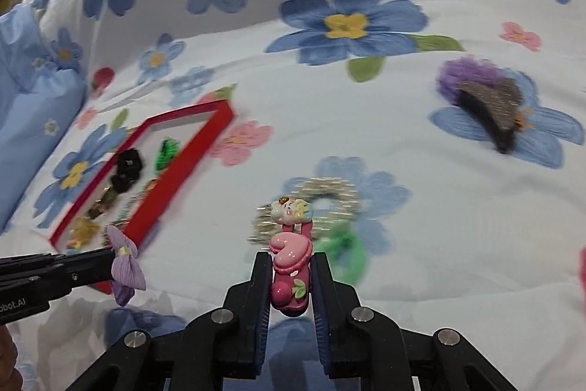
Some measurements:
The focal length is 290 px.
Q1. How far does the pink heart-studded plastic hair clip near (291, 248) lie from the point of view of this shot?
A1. About 12 cm.

